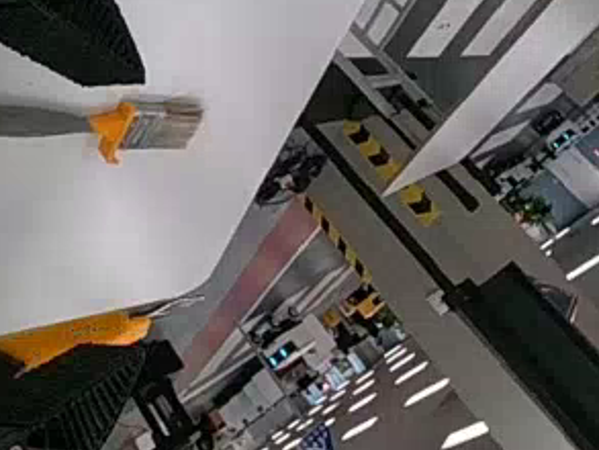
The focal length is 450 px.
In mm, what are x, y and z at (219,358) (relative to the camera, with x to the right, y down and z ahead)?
(-1207, 2037, 6817)

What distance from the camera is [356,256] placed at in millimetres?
2905

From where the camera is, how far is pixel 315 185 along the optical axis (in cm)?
295.7

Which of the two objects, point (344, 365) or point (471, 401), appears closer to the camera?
point (471, 401)

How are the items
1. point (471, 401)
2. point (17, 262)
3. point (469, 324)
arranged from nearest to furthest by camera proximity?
point (17, 262)
point (469, 324)
point (471, 401)

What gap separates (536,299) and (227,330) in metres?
4.562

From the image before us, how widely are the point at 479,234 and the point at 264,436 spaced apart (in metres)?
8.622

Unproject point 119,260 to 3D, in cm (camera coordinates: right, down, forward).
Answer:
(-24.4, 4.8, 60.8)

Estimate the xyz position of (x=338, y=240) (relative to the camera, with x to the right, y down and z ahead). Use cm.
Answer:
(26.2, 10.2, 297.5)

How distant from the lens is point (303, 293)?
6.973 metres

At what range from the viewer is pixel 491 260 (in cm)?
254.0

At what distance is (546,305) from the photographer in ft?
5.247

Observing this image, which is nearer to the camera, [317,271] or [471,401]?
[471,401]

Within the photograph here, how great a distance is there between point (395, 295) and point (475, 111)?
5.763 ft

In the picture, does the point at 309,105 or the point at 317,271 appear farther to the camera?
the point at 317,271

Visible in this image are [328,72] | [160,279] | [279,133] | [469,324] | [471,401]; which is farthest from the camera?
[471,401]

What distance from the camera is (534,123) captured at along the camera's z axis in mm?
9342

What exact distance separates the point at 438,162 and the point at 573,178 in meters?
12.097

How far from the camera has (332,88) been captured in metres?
2.250

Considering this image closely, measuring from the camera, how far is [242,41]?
1.348 feet

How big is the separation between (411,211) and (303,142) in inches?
29.53

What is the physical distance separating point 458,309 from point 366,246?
120.2cm

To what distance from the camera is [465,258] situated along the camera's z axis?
2485 millimetres
